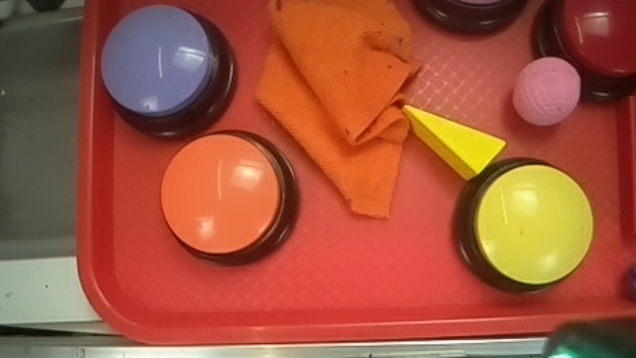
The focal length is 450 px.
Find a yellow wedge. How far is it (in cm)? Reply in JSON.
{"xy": [453, 142], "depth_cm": 27.5}
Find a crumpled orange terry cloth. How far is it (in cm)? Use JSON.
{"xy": [345, 89], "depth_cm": 27.6}
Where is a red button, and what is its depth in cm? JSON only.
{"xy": [610, 28], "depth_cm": 27.4}
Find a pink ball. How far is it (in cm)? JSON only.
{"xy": [547, 89], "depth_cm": 27.2}
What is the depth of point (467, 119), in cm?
30.2
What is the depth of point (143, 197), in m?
0.301
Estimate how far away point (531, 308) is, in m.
0.294
